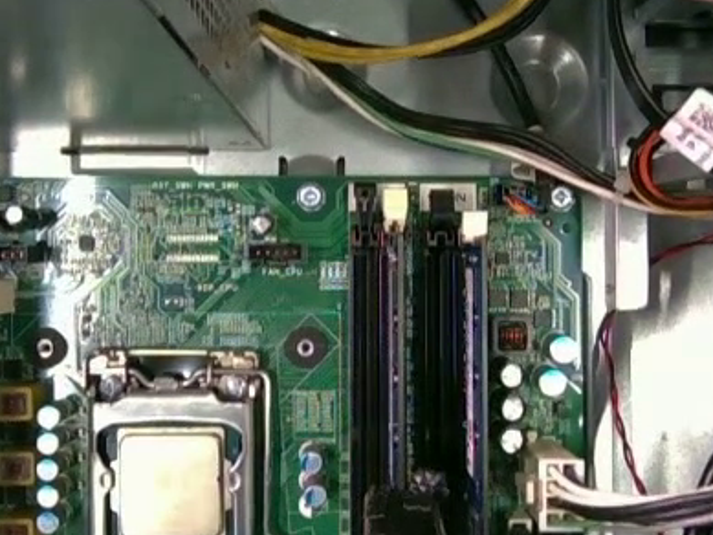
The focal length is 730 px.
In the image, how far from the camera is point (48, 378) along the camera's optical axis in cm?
21.0

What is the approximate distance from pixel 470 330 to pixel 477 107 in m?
0.072

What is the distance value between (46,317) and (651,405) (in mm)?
185

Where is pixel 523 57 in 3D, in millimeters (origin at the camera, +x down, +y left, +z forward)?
(-65, -52, 222)

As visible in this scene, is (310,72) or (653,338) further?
(653,338)

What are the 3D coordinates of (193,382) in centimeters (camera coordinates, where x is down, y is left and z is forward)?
(3.2, 4.6, 20.8)

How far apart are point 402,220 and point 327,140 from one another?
4.2 centimetres

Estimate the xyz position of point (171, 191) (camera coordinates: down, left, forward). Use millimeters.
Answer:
(-22, 54, 211)

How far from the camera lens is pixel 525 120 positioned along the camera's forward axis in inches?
8.59

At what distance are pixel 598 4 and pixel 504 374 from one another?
0.385ft

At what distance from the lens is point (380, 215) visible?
209 millimetres

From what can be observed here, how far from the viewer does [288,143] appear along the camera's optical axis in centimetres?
22.0

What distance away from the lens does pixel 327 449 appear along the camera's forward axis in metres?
0.212

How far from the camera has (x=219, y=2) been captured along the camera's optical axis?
0.139 m

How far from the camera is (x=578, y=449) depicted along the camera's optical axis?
20.9cm

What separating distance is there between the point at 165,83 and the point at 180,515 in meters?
0.128

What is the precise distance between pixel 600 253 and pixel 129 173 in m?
0.143

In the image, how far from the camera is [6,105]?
0.153 metres

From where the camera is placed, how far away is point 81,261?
0.211m

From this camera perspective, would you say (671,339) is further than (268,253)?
Yes
